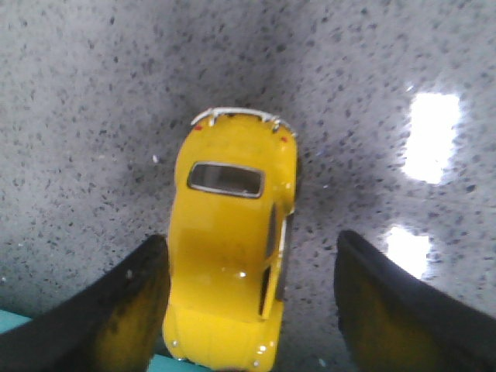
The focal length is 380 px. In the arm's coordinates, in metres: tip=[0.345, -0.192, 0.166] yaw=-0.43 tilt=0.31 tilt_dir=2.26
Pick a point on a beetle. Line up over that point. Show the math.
Beetle: at (232, 240)
Spot straight below the gripper: (249, 275)
Error right in the picture ~ -0.006 m
Error up in the picture ~ 0.010 m
Picture right, in the arm's axes = (cos(yaw), sin(yaw)) = (cos(-0.43), sin(-0.43)) = (0.909, -0.417)
Picture up, in the arm's axes = (-sin(yaw), cos(yaw)) = (0.417, 0.909)
Move = error right * picture right + error up * picture up = -0.006 * (0.909, -0.417) + 0.010 * (0.417, 0.909) = (-0.001, 0.012) m
Target = tip + move = (0.345, -0.192) + (-0.001, 0.012) = (0.344, -0.180) m
Length of the move = sqrt((-0.001)**2 + 0.012**2) = 0.012 m
Lined up to begin with (within 0.02 m)? 0.012 < 0.02, so yes
